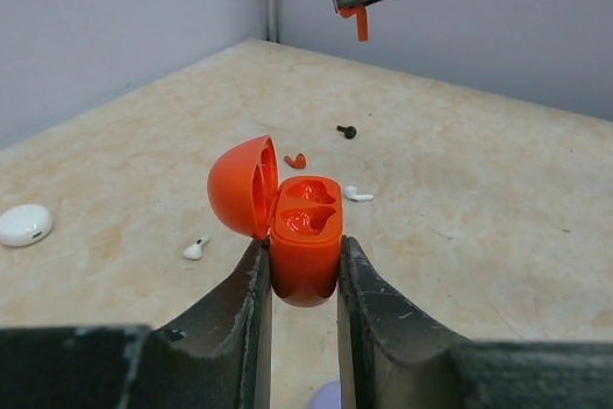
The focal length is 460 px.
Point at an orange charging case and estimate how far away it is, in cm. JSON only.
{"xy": [297, 212], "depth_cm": 13.2}
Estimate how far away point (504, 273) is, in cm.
40.1
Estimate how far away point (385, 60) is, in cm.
82.9
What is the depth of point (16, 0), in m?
0.531
